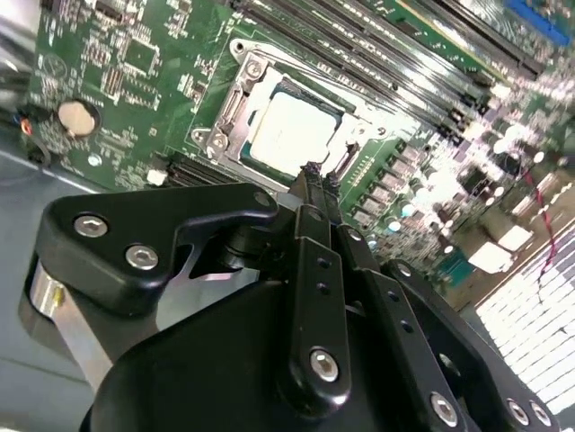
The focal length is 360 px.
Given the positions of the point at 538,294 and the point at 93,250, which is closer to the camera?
the point at 93,250

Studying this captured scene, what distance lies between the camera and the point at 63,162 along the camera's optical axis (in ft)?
0.736

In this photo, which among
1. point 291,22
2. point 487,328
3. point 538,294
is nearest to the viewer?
point 291,22

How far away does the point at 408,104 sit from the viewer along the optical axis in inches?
7.97

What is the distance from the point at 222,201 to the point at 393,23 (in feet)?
0.454

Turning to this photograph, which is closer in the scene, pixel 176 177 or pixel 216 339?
pixel 216 339

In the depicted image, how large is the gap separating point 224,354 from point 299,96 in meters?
0.162

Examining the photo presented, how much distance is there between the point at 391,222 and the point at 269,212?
0.149 meters

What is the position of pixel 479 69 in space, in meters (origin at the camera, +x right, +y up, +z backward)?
(0.102, 0.076, -0.186)

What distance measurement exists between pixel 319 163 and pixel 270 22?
81 mm

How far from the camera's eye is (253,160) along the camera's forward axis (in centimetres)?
21.8

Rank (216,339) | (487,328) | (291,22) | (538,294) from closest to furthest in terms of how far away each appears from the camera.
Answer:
(216,339) → (291,22) → (538,294) → (487,328)

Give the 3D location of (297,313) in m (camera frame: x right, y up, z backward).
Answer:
(0.002, -0.020, -0.071)

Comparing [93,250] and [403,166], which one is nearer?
[93,250]

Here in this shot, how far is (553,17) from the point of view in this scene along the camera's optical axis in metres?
0.177

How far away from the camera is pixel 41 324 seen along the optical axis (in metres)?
0.079

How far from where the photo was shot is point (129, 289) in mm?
67

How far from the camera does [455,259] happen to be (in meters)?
0.258

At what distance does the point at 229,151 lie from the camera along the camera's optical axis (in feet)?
0.698

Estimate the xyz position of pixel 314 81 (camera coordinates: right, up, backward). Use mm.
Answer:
(15, 73, -197)

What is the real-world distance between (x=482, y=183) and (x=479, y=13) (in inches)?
3.76

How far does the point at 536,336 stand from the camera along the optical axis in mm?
195
